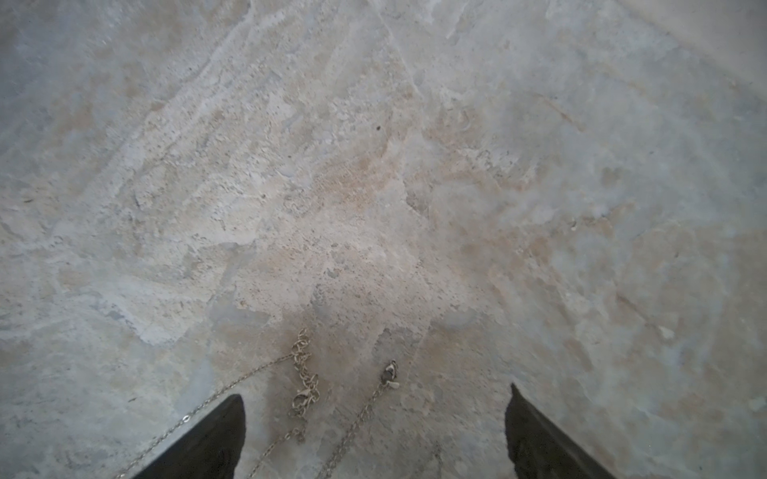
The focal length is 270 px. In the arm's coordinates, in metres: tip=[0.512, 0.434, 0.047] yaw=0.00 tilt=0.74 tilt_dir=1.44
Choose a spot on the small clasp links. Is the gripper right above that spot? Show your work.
Small clasp links: at (305, 381)
Spot straight below the gripper: (367, 394)
Gap right in the image ≈ -0.027 m
Gap up in the image ≈ 0.005 m
Image right, in the arm's axes = (cos(yaw), sin(yaw)) = (cos(0.00), sin(0.00)) = (1.000, 0.000)
Image up, in the arm's axes = (-sin(yaw), cos(yaw)) = (0.000, 1.000)
Move = gap right × image right + gap up × image up = -0.027 × (1.000, 0.000) + 0.005 × (0.000, 1.000) = (-0.027, 0.005) m
Target = tip + move = (0.512, 0.434) + (-0.027, 0.005) = (0.485, 0.439) m
Distance to move = √((-0.027)² + 0.005²) = 0.027 m
Lined up (within 0.02 m)? 0.027 ≥ 0.02, so no
